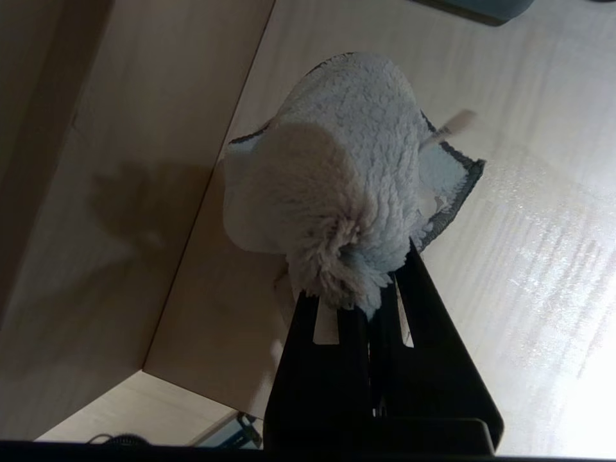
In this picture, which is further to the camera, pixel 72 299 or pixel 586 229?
pixel 586 229

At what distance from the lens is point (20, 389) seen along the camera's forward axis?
17.5 centimetres

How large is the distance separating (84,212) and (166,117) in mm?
66

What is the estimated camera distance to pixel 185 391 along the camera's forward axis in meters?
0.31

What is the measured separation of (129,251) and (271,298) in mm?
103

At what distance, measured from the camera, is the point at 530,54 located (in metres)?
0.28

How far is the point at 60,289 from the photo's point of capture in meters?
0.18

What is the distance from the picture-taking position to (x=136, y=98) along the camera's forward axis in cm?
18.2

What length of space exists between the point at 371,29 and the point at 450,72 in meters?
0.06

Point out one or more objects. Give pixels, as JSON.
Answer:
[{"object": "cloth", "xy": [334, 186]}]

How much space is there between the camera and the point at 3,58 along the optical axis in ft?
0.44

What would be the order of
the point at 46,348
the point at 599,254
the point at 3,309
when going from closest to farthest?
the point at 3,309, the point at 46,348, the point at 599,254

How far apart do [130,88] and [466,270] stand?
0.23 meters

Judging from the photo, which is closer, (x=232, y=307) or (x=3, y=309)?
(x=3, y=309)

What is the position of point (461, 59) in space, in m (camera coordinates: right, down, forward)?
(0.105, -0.117, 0.283)

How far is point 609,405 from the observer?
27.1cm

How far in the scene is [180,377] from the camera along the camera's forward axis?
297mm

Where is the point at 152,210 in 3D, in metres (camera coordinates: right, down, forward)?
(-0.086, -0.011, 0.234)
